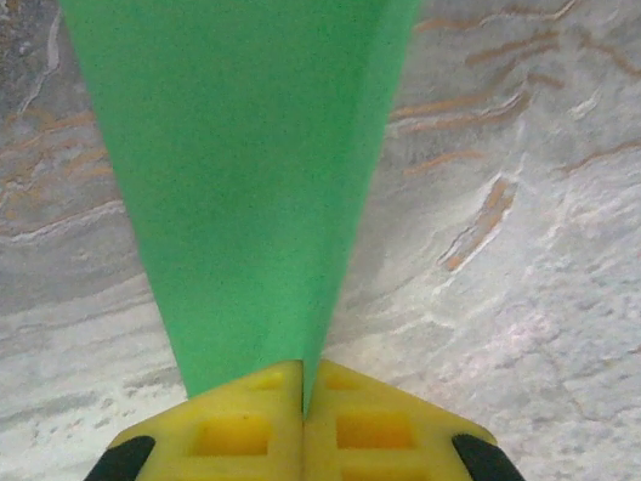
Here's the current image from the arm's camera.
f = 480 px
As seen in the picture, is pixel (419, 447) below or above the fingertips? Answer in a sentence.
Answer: Pixel (419, 447) appears below the fingertips in the picture.
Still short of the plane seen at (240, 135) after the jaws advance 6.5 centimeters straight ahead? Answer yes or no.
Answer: No.
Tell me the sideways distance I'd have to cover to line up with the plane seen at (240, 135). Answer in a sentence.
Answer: That's 1.3 centimeters to the left.
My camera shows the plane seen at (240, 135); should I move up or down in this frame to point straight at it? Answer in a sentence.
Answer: Shift up, then it points at the plane seen at (240, 135).
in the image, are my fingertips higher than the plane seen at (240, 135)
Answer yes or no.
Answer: No.
